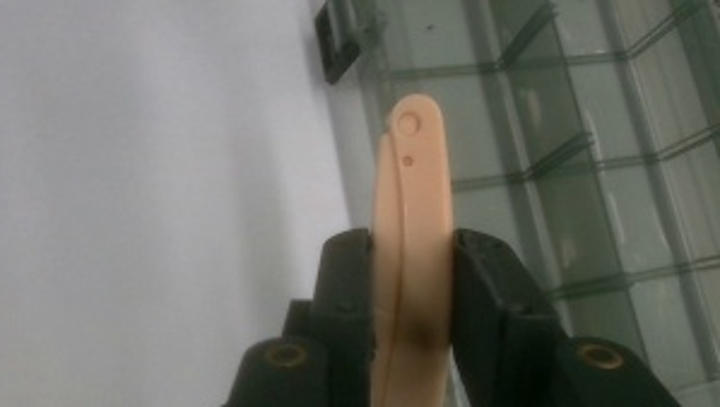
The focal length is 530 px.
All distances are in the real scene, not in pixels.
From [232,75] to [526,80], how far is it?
11.3 centimetres

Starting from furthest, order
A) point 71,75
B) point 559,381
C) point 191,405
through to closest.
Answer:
point 71,75, point 191,405, point 559,381

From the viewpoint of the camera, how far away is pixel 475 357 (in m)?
0.08

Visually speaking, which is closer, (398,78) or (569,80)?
(569,80)

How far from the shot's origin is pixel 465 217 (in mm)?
203

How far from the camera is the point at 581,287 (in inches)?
7.43

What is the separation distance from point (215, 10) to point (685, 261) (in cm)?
21.5

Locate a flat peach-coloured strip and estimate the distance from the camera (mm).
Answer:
[412,174], 83 mm

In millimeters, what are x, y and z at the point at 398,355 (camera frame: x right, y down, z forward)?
(6, 26, 87)

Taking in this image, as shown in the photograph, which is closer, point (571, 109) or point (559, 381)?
point (559, 381)

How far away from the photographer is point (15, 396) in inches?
6.38

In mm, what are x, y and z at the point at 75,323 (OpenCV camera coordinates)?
(-94, 40, 170)

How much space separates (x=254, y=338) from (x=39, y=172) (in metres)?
0.09

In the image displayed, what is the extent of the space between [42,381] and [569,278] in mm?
186

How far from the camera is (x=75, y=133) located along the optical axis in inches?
7.35

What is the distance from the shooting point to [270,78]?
0.20 metres

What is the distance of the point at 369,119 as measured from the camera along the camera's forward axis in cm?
19.8

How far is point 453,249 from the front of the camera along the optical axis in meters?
0.09
